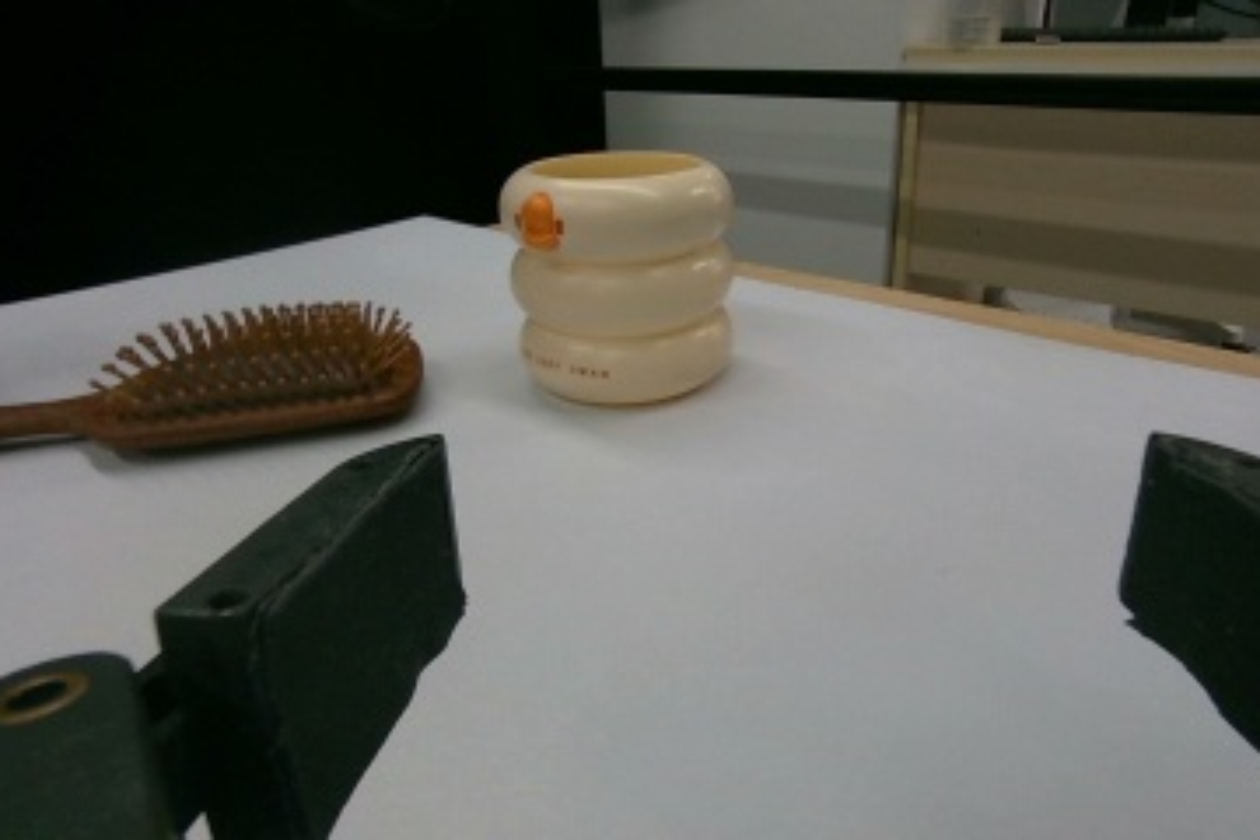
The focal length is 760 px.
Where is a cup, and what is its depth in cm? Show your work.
Pixel: (621, 278)
Opposite edges: (512, 278), (729, 278)
Apparent size = 729 - 512 = 217 px
True size: about 9.7 cm
Depth = focal length * true size / apparent size = 760 * 9.7 / 217 = 34.0 cm
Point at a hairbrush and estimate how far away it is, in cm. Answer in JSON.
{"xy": [246, 376], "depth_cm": 32.9}
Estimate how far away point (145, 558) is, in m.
0.254
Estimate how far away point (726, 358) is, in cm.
36.5
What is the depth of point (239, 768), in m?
0.062
